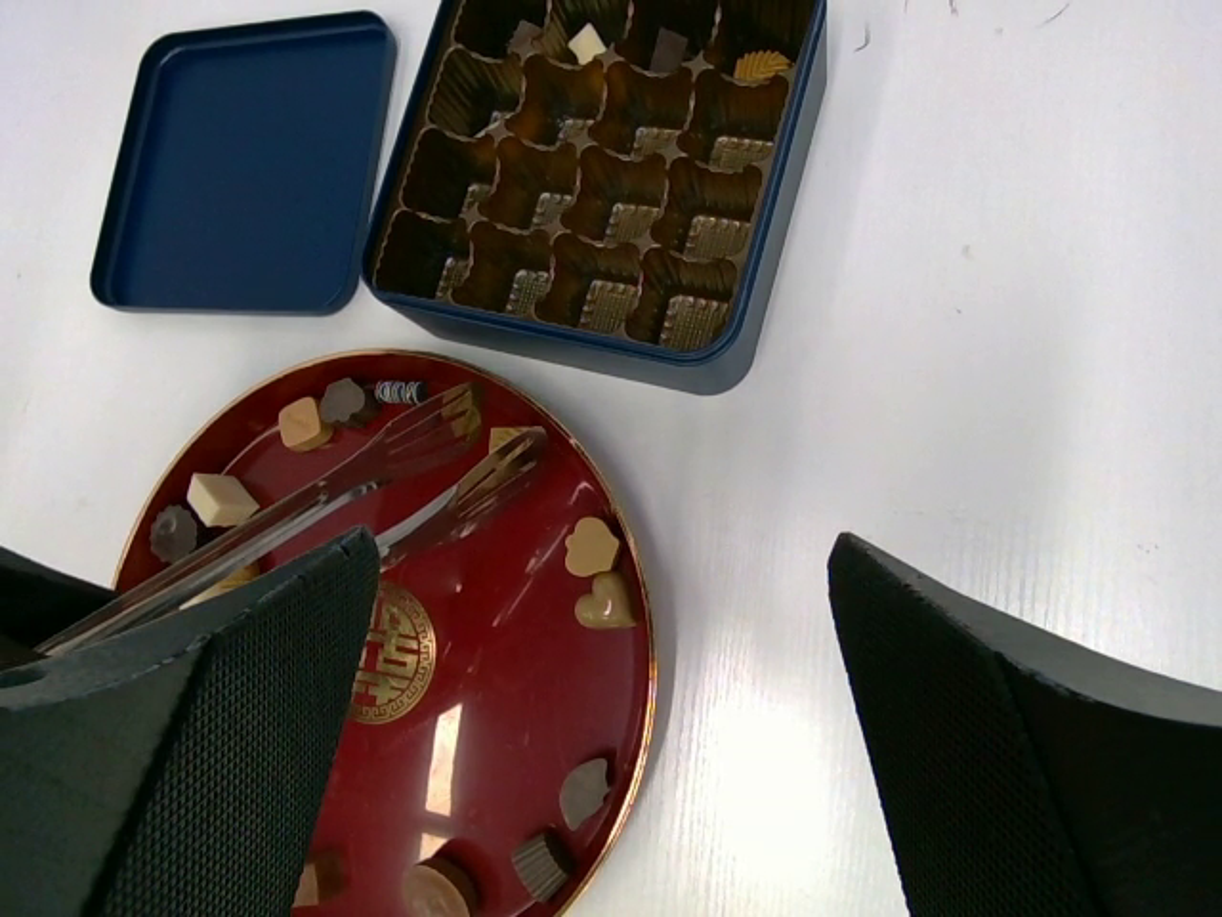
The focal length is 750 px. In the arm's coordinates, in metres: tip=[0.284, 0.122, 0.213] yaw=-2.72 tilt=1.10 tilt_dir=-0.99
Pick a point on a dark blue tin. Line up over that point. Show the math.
Dark blue tin: pixel (571, 333)
Going straight down, the gripper lands at: (734, 585)
Error right in the image: about -0.060 m
Error up in the image: about 0.104 m
Image right, in the arm's axes = (cos(yaw), sin(yaw)) = (cos(-2.72), sin(-2.72)) = (-0.912, -0.409)
Image up, in the arm's axes = (-sin(yaw), cos(yaw)) = (0.409, -0.912)
Move = error right * image right + error up * image up = -0.060 * (-0.912, -0.409) + 0.104 * (0.409, -0.912) = (0.097, -0.070) m
Target = tip + move = (0.284, 0.122) + (0.097, -0.070) = (0.381, 0.052) m
Distance to move = sqrt(0.097^2 + (-0.070)^2) = 0.120 m
Lined up before the move (within 0.02 m)? 0.120 >= 0.02, so no
